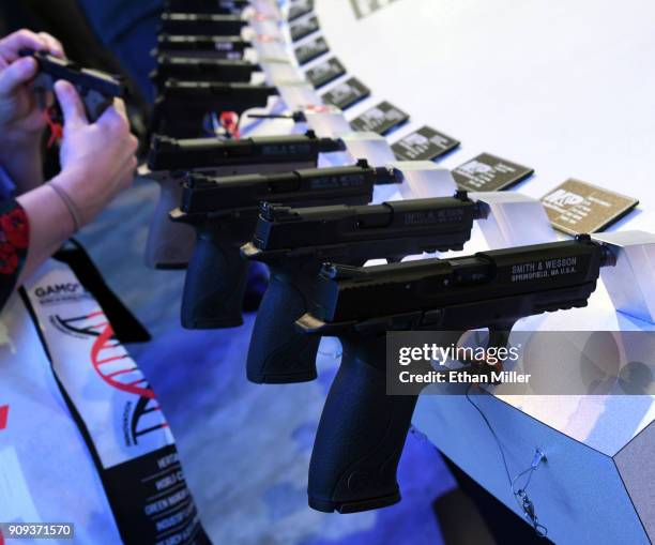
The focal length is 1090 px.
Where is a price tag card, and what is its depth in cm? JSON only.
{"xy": [584, 207], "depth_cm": 83.8}
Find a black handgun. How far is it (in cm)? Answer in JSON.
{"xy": [419, 306], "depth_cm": 67.7}
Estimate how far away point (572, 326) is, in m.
0.76
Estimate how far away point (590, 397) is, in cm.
70.3
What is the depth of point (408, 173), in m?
0.88
